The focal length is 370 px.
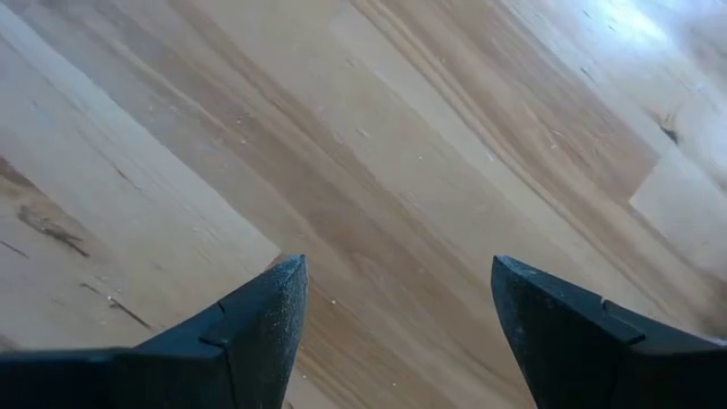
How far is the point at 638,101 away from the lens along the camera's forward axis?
0.193 metres

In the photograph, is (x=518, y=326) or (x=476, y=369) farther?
(x=476, y=369)

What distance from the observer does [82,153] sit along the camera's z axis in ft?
0.483

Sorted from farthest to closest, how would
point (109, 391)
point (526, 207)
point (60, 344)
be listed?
1. point (526, 207)
2. point (60, 344)
3. point (109, 391)

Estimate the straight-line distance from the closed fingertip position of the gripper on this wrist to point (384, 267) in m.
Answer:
0.055

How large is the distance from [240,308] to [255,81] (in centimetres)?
11.9

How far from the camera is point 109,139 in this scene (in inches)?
5.88

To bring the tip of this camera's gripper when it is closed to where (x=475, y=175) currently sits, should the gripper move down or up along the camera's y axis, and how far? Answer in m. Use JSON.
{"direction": "up", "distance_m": 0.033}

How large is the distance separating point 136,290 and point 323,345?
7.8 cm

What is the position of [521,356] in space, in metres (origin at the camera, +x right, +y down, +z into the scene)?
(0.038, 0.037, 0.090)

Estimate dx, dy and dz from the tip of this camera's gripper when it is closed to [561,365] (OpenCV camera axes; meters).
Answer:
(0.029, 0.014, -0.034)

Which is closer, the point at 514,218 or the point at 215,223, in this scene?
the point at 215,223

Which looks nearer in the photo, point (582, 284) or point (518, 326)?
point (518, 326)

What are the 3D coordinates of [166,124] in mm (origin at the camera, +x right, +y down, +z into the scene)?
(-85, -34, 154)

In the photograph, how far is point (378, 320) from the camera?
0.526ft

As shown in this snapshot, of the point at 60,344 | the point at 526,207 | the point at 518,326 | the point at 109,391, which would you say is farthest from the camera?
the point at 526,207

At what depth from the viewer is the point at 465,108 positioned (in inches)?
6.95

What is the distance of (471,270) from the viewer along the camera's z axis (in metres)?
0.169

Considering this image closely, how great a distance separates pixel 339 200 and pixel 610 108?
150 mm

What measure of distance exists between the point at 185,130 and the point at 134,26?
0.163ft

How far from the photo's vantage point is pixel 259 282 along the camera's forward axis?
0.283 ft

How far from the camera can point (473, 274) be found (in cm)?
16.9

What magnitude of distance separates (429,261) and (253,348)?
0.109m

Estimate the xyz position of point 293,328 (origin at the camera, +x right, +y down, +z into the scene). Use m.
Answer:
(-0.019, 0.031, 0.093)

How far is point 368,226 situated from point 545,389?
97 millimetres

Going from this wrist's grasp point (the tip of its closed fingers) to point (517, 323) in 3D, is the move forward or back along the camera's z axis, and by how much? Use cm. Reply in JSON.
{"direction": "back", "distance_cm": 1.8}

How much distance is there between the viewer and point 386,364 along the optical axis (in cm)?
15.9
